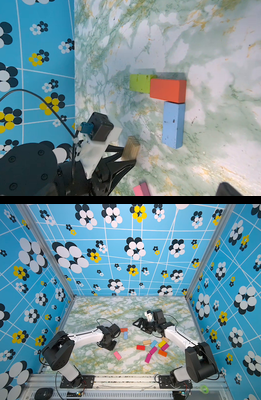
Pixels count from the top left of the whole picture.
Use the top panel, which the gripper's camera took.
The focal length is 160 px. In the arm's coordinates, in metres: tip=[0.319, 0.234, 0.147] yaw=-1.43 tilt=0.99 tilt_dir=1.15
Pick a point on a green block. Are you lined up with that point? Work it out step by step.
Green block: at (140, 83)
Where the gripper would land if lowered straight down: (232, 150)
Gap right in the image ≈ -0.135 m
Gap up in the image ≈ 0.076 m
Image right, in the arm's axes = (cos(yaw), sin(yaw)) = (cos(-1.43), sin(-1.43)) = (0.140, -0.990)
Image up, in the arm's axes = (-sin(yaw), cos(yaw)) = (0.990, 0.140)
Move = gap right * image right + gap up * image up = -0.135 * (0.140, -0.990) + 0.076 * (0.990, 0.140) = (0.056, 0.144) m
New position = tip + move = (0.319, 0.234) + (0.056, 0.144) = (0.375, 0.378) m
Distance to move = sqrt(0.056^2 + 0.144^2) = 0.155 m
Lined up (within 0.02 m)? 0.155 >= 0.02, so no
